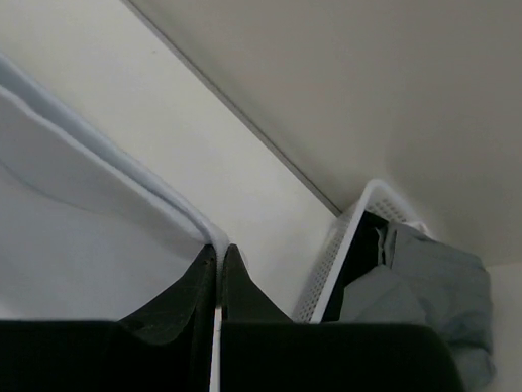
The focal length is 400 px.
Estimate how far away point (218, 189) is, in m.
0.590
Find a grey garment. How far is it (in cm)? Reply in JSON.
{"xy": [431, 284], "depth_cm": 59.4}
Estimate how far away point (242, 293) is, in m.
0.095
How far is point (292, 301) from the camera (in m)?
0.604
